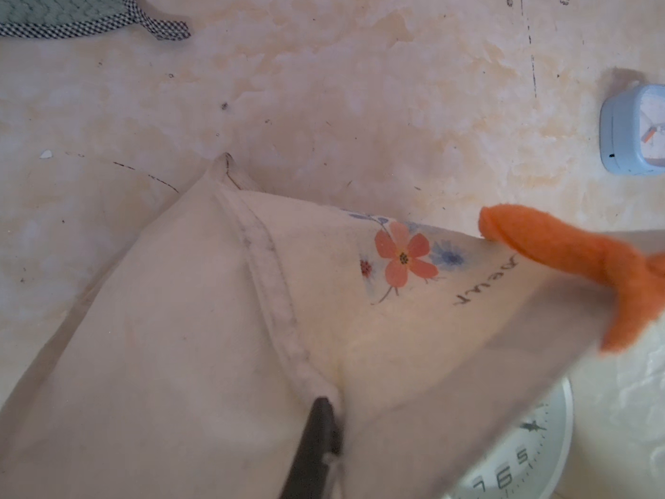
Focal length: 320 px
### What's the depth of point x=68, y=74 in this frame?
About 22.9 centimetres

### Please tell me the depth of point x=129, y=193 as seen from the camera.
About 24.4 centimetres

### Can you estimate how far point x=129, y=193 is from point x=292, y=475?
About 24.3 centimetres

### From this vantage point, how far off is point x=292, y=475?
About 6.8 centimetres

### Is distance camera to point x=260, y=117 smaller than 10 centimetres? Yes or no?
No

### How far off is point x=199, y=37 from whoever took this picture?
About 25.0 centimetres

